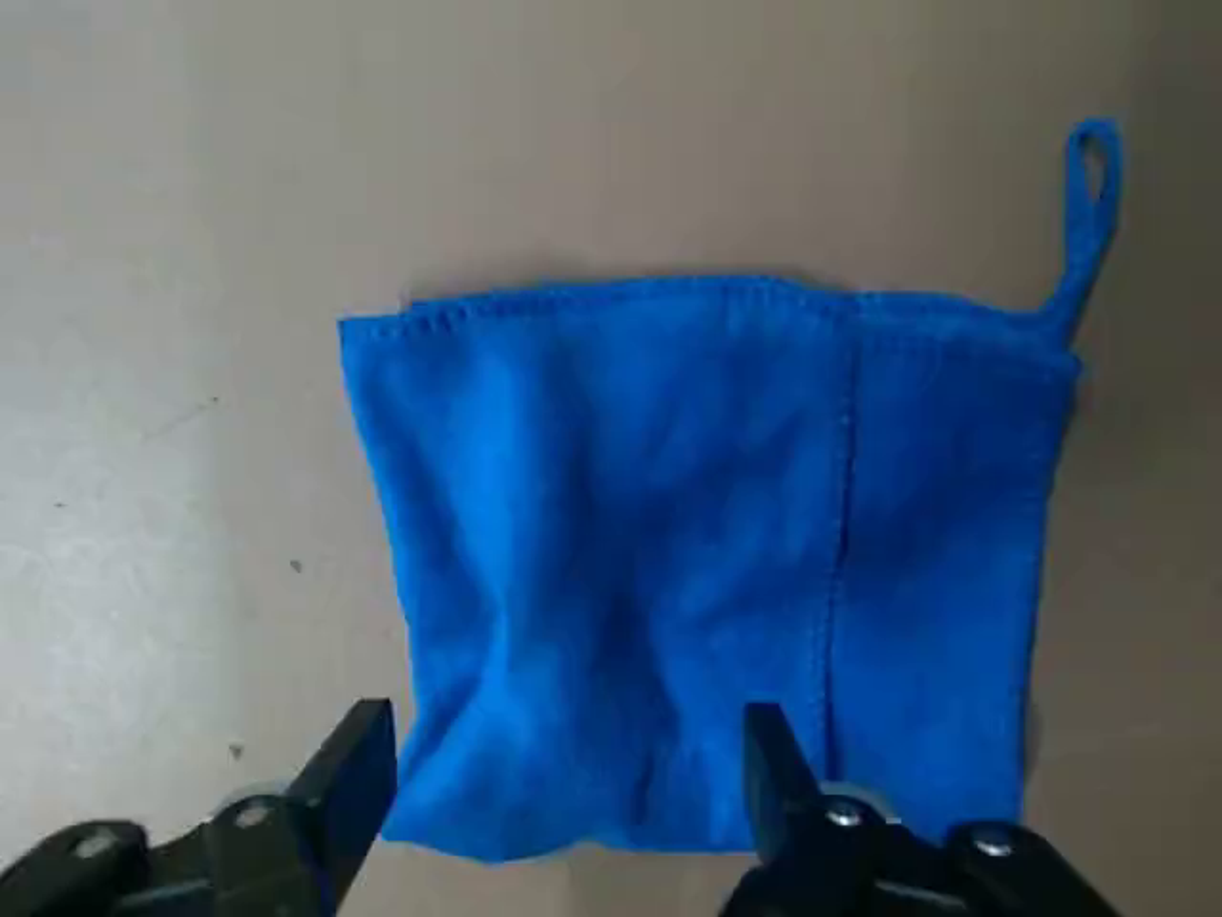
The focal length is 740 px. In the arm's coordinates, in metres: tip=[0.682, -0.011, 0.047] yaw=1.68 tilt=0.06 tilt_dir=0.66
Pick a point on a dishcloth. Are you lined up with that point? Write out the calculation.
Dishcloth: at (707, 554)
Spot straight below the gripper: (575, 669)
Gap right in the picture ≈ 0.034 m
Gap up in the picture ≈ 0.025 m
Picture right, in the arm's axes = (cos(yaw), sin(yaw)) = (cos(1.68), sin(1.68)) = (-0.109, 0.994)
Picture up, in the arm's axes = (-sin(yaw), cos(yaw)) = (-0.994, -0.109)
Move = gap right × picture right + gap up × picture up = 0.034 × (-0.109, 0.994) + 0.025 × (-0.994, -0.109) = (-0.029, 0.031) m
Target = tip + move = (0.682, -0.011) + (-0.029, 0.031) = (0.653, 0.020) m
Distance to move = √((-0.029)² + 0.031²) = 0.042 m
Lined up (within 0.02 m)? 0.042 ≥ 0.02, so no
